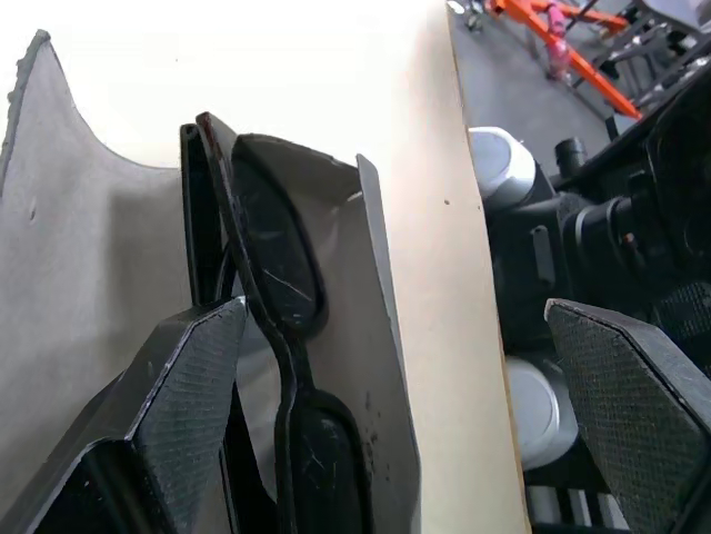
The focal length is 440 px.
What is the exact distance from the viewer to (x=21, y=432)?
9.8 cm

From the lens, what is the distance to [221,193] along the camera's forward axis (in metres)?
0.107

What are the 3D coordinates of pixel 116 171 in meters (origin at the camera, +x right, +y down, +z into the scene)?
(-0.072, -0.029, 0.130)

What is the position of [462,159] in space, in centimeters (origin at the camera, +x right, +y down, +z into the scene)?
(5.3, -5.5, 22.0)

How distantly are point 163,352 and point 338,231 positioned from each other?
74 millimetres

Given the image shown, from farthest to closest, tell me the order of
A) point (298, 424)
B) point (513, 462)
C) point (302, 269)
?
point (513, 462)
point (302, 269)
point (298, 424)

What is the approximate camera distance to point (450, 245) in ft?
0.637

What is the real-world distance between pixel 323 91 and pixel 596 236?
243 millimetres

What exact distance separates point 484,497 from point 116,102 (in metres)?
0.185

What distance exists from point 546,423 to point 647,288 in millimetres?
120

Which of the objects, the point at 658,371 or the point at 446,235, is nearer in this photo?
the point at 658,371

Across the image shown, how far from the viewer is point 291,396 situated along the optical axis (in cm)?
10.5

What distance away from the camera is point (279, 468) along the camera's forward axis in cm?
9.7

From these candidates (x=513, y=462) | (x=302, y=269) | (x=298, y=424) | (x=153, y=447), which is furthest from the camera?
(x=513, y=462)

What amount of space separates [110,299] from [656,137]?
0.319 meters

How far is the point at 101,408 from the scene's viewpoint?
2.41 inches

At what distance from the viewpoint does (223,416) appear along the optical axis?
0.286 feet

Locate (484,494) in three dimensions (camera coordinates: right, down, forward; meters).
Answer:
(0.047, 0.082, 0.159)

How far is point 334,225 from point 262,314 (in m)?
0.040

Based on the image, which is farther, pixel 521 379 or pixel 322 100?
pixel 521 379

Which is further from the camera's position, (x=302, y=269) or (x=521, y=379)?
(x=521, y=379)

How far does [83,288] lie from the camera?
0.377 feet

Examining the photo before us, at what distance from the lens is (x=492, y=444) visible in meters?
0.168
